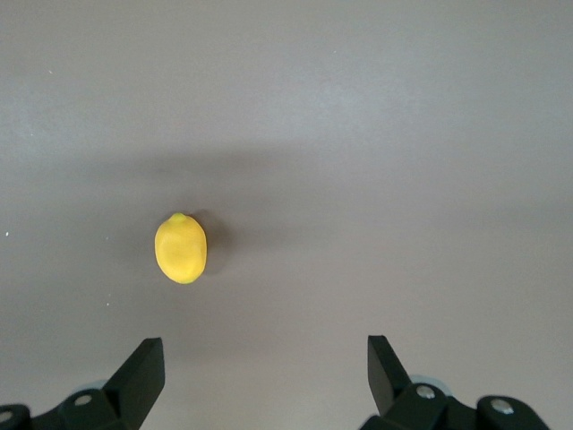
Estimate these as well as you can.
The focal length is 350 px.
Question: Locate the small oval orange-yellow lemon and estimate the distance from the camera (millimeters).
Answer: (181, 249), 418 mm

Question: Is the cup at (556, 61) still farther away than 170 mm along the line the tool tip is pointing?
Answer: I can't see the cup here.

